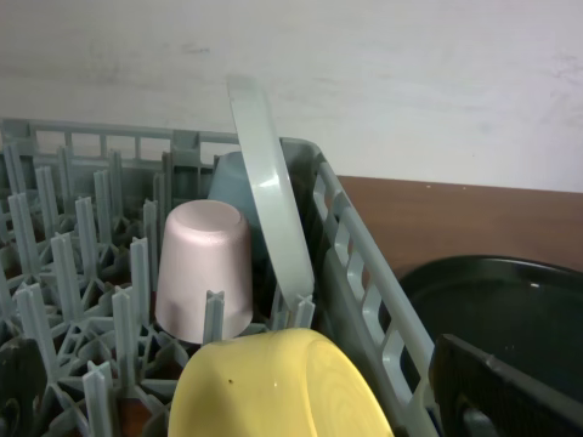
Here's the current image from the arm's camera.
Operator: What is the depth gap between the gripper fingertips and the yellow bowl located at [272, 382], along the approach direction only? Roughly is fine. Reply in plain English.
Robot: Approx. 0.04 meters.
Operator: In the image seen by the wrist camera, must the arm shift upward or downward to aim at the yellow bowl? Reply in plain English.
Robot: Down, in the image.
Operator: You're trying to reach the yellow bowl. Move left or right? Reply in plain English.
Robot: Looks like right.
